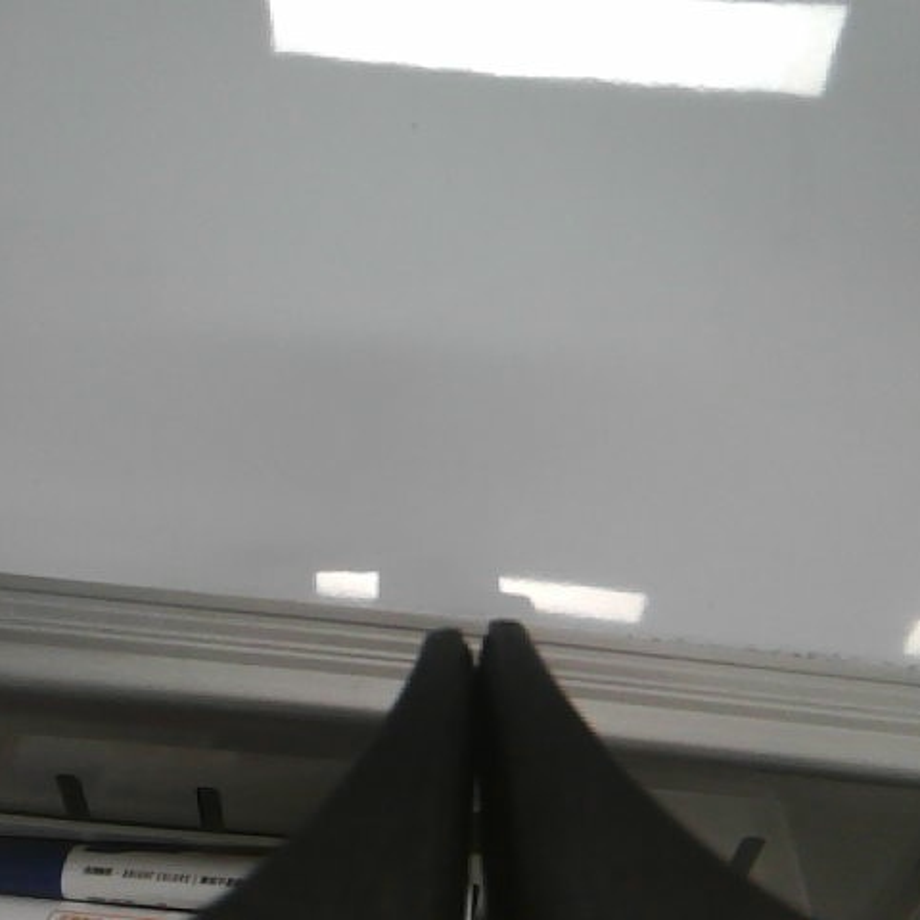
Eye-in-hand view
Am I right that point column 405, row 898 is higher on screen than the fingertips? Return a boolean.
false

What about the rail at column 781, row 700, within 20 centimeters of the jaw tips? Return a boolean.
true

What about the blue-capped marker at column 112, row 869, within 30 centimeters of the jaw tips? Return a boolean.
true

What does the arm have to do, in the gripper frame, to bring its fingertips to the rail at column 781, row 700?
5.3 centimeters to the right, 3.1 centimeters down and 4.1 centimeters forward

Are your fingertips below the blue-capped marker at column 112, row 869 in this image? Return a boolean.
false

